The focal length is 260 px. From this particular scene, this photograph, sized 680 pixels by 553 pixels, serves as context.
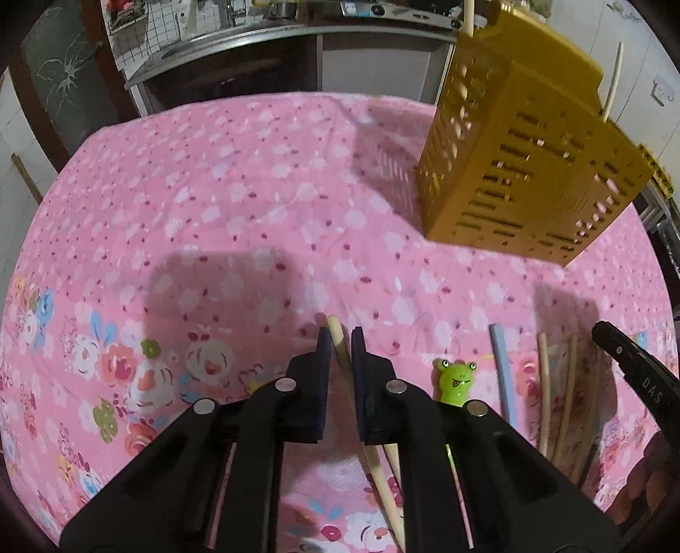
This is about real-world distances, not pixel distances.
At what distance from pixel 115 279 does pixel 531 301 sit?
0.310 m

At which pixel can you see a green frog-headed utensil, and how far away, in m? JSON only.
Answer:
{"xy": [454, 378], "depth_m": 0.121}

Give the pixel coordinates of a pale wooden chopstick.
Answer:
(336,336)

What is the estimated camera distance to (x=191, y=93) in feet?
2.063

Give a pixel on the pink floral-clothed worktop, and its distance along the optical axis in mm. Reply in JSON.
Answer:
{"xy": [255, 204], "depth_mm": 178}

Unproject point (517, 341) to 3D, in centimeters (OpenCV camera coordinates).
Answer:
(11.9, 4.7, 14.2)

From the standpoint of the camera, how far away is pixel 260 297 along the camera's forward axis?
0.483ft

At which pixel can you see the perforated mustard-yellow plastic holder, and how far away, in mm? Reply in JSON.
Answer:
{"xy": [522, 170], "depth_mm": 107}

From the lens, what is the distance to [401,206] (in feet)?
0.605

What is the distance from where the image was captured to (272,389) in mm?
74

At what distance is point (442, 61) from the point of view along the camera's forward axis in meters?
0.818

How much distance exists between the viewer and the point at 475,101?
97mm

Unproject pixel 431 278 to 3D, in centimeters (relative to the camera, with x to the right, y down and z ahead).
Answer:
(5.8, 0.5, 15.9)

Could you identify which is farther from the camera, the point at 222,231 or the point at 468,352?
the point at 222,231

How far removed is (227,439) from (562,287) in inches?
9.70

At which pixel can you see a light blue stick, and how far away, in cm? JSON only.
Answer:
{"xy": [501, 370], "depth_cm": 13.2}

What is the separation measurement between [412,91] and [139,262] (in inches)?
50.31

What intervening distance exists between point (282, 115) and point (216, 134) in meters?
0.071

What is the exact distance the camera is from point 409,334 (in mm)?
143

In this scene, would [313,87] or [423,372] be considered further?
[313,87]

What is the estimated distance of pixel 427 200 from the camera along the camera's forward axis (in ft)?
0.572
